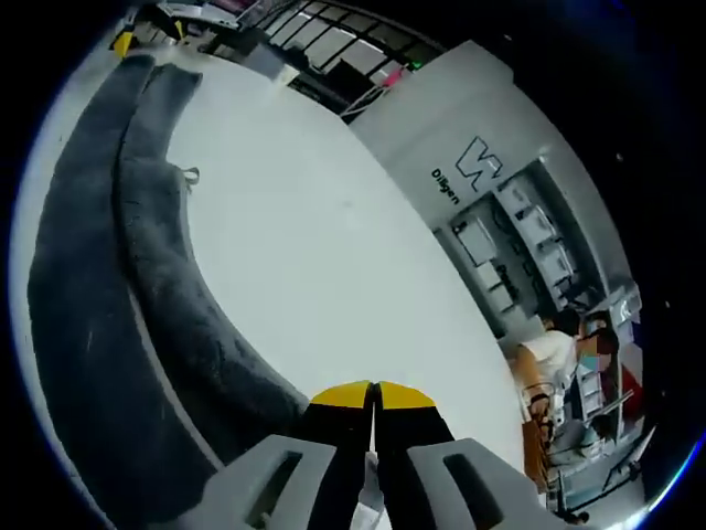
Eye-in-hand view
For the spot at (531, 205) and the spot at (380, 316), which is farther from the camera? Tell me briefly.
Looks like the spot at (531, 205).
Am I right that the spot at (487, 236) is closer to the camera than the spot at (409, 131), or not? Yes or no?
yes
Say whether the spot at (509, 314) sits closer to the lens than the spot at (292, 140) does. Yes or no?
no
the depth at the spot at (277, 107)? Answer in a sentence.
That's 0.46 m.
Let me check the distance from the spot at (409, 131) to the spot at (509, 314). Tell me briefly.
Just about 2.24 m.
